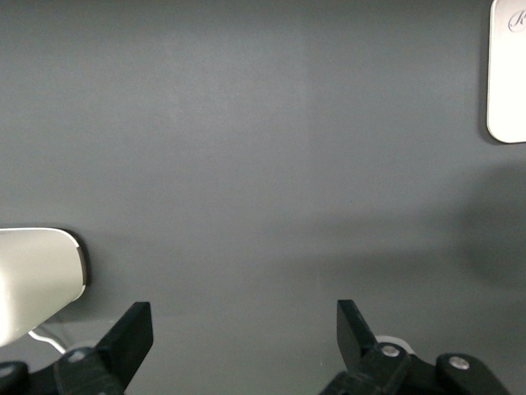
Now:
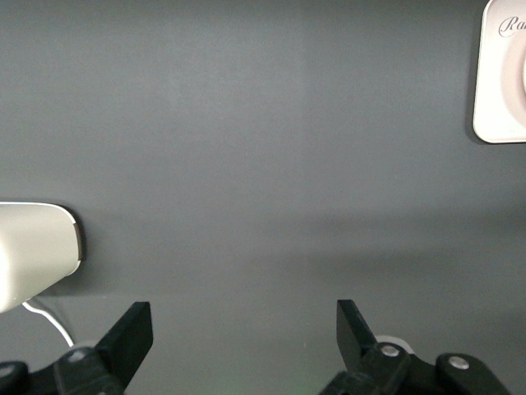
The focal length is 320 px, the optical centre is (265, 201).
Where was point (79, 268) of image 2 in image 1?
[84, 293]
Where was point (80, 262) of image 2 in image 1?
[84, 286]
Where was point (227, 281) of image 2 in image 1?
[237, 300]
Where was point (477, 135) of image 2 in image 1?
[492, 134]
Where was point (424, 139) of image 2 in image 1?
[436, 142]
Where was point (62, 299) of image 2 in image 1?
[68, 326]
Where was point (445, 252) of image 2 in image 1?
[464, 259]
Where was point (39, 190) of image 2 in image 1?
[41, 215]
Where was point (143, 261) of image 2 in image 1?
[149, 282]
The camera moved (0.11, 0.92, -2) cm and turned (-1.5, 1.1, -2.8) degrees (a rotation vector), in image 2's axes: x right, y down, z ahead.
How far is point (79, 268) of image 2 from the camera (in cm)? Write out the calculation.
Same point in image 1: (84, 293)
Lens distortion: small
With the camera's turn undone = (84, 293) rotated by (1.5, -1.1, 2.8) degrees = (73, 276)
Shift in y = 276 - 268 = 8 px, too small to triangulate
Estimated depth: about 59.3 cm
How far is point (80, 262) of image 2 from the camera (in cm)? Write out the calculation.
Same point in image 1: (84, 286)
Lens distortion: small
With the camera's turn undone = (84, 286) rotated by (1.5, -1.1, 2.8) degrees = (73, 269)
Shift in x = 73 - 80 = -7 px, too small to triangulate
Estimated depth: about 58.7 cm
